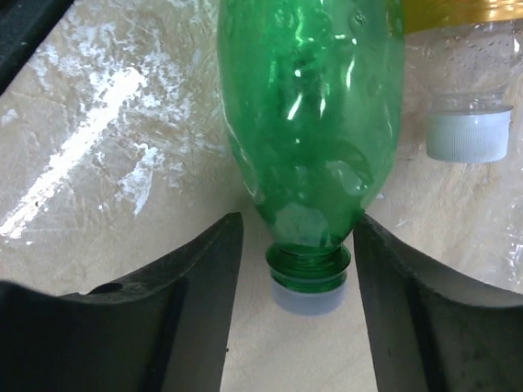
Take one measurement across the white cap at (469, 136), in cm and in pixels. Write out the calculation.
Real size ≈ 1.8 cm
Edge pixels: (468, 114), (471, 162)
Size in pixels = √((471 − 468)² + (162 − 114)²) = 48 px
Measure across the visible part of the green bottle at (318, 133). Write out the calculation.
Real size ≈ 5.7 cm
Edge pixels: (229, 133), (398, 133)
Size in pixels = 398 − 229 = 169 px
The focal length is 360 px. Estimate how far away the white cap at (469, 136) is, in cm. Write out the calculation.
Depth = focal length × real size / size in pixels = 360 × 1.8 / 48 = 13.5 cm
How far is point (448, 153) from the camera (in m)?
0.137
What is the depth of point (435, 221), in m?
0.177
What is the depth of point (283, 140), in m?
0.107
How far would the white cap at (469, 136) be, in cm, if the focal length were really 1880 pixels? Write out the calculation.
Depth = focal length × real size / size in pixels = 1880 × 1.8 / 48 = 70.5 cm
